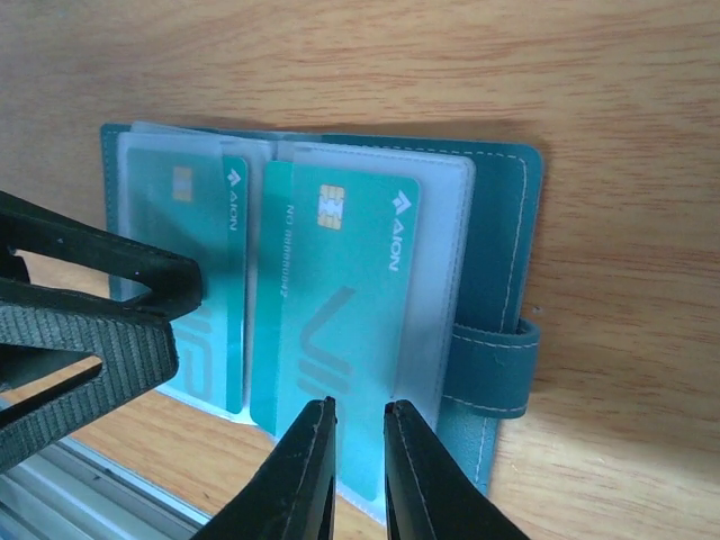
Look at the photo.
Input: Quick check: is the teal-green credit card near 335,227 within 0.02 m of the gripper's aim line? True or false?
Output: False
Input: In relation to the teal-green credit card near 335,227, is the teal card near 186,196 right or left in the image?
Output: Left
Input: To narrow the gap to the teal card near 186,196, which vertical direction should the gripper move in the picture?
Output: Up
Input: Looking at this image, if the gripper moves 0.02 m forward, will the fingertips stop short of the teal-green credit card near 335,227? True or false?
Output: True
